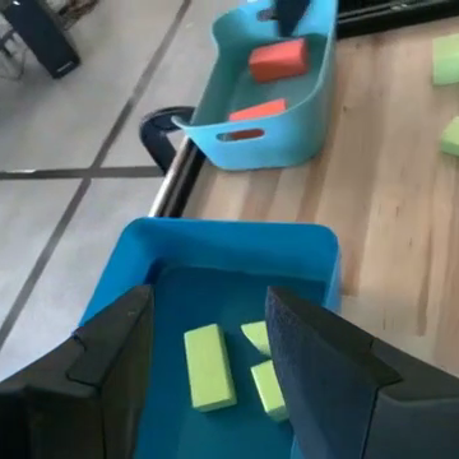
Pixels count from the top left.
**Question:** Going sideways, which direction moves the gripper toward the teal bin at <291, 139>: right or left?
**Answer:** right

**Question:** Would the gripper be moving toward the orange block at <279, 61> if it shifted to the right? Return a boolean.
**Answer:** true

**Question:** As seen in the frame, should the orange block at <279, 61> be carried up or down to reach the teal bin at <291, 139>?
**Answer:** down

